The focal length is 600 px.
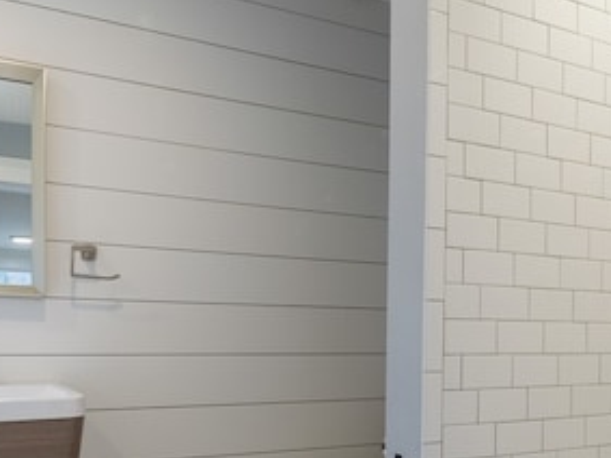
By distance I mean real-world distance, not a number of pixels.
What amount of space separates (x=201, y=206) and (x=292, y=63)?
69 cm

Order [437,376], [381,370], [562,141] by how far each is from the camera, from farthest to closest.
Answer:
[381,370], [562,141], [437,376]

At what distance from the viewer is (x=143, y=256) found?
2032 mm

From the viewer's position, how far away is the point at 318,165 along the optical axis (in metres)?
2.49

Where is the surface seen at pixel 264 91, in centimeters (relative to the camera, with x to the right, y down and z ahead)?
(-18, -50, 239)

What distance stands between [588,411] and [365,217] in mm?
1188

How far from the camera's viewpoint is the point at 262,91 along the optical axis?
239 cm

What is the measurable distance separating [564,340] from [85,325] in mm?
1410

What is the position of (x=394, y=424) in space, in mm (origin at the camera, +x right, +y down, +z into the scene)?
(206, 468, 1408)

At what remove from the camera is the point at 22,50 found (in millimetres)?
1936

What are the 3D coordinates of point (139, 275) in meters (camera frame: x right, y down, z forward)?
(-0.58, 0.16, 2.02)

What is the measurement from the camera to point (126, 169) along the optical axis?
6.74 feet

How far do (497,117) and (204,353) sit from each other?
1.20 m

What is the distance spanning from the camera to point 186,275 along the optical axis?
6.93ft

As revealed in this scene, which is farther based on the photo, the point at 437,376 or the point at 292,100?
the point at 292,100

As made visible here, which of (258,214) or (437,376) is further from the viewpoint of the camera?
(258,214)

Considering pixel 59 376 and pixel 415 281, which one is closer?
pixel 415 281

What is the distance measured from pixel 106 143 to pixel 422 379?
1.31m

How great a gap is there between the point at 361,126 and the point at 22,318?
5.08ft

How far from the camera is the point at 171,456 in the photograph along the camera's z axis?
1982 mm

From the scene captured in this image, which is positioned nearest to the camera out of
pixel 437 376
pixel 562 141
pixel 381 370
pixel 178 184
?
pixel 437 376

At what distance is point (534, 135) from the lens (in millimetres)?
1629

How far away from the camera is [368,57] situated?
2.68 metres
